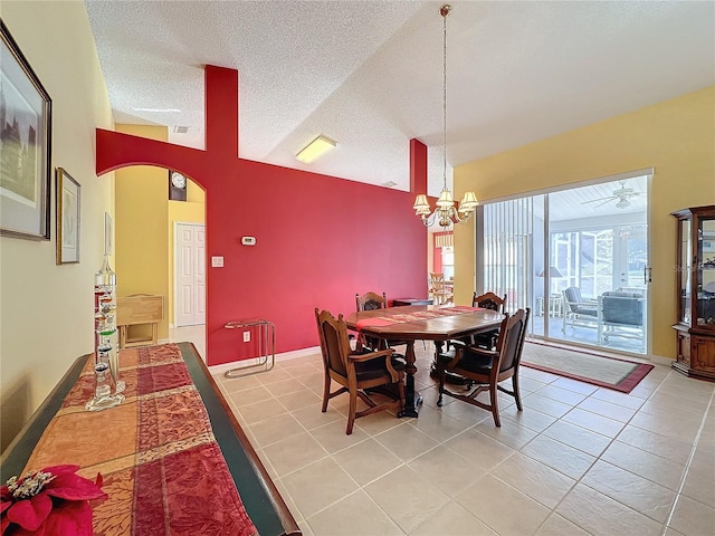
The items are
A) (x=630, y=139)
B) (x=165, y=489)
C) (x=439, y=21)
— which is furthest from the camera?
(x=630, y=139)

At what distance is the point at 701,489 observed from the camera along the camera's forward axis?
1.68 meters

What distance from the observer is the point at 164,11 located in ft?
8.46

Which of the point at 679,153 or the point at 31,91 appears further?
the point at 679,153

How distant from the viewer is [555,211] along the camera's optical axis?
4.90 metres

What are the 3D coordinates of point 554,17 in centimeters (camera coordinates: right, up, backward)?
(167, 212, -259)

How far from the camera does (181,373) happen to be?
156 cm

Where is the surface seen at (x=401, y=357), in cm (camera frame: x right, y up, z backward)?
(44, -90, -306)

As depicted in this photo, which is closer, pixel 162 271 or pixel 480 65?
pixel 480 65

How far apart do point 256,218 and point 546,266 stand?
14.9ft

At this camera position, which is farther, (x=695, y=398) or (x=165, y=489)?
(x=695, y=398)

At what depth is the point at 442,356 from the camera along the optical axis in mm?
2723

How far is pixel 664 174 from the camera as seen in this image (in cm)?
371

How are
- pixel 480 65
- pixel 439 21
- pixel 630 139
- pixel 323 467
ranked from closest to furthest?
pixel 323 467 < pixel 439 21 < pixel 480 65 < pixel 630 139

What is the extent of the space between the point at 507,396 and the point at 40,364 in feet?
10.8

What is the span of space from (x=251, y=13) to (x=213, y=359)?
341 cm

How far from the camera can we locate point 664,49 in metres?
2.94

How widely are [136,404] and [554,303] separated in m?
5.59

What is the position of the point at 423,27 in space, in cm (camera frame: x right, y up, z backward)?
(59, 215, -274)

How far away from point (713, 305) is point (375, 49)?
4.46m

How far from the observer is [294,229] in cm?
410

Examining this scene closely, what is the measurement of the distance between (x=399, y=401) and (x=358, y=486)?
0.92 metres

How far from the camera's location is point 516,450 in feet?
6.69
